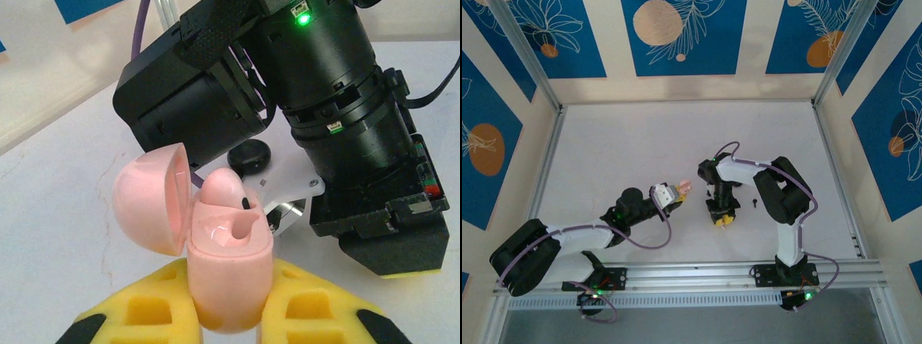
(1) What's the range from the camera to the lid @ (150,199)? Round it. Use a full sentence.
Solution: The z-distance from the camera to the lid @ (150,199) is 0.07 m.
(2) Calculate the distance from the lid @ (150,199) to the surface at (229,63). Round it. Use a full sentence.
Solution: In the real scene, the lid @ (150,199) and the surface at (229,63) are separated by 0.10 m, point to point.
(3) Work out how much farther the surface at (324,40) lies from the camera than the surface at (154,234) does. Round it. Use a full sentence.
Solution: The difference in camera distance, the surface at (324,40) minus the surface at (154,234), is 0.07 m.
